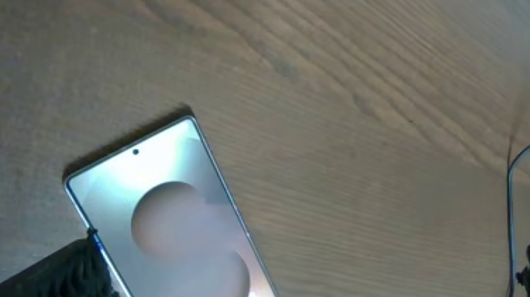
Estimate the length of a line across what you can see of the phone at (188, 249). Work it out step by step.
Actual size ≈ 7.7 cm
Endpoints: (121, 284), (243, 222)
Size in pixels = √((243 - 121)² + (284 - 222)²) = 137 px
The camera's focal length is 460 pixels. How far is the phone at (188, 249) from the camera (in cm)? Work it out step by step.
Distance = focal length × actual size / size in pixels = 460 × 7.7 / 137 = 25.9 cm
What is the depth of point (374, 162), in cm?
39.0
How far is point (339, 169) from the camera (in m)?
0.364
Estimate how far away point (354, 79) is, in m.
0.376
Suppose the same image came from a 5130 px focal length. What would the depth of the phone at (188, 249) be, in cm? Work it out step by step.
Distance = focal length × actual size / size in pixels = 5130 × 7.7 / 137 = 288.3 cm
